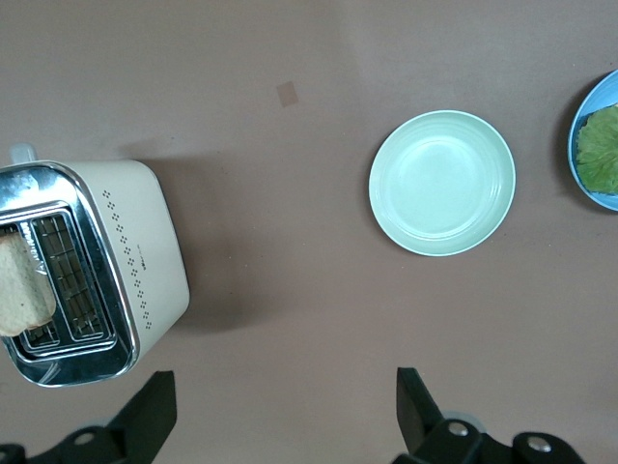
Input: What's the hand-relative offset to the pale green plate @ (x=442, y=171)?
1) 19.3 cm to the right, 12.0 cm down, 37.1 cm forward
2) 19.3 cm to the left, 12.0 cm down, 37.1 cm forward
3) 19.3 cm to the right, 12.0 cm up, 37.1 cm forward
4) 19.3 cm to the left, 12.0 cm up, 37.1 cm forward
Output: 3
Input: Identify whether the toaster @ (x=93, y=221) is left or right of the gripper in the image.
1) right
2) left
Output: 2
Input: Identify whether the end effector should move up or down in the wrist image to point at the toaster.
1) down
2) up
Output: 2
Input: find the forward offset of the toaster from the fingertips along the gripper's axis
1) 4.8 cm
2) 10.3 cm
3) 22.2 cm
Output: 3
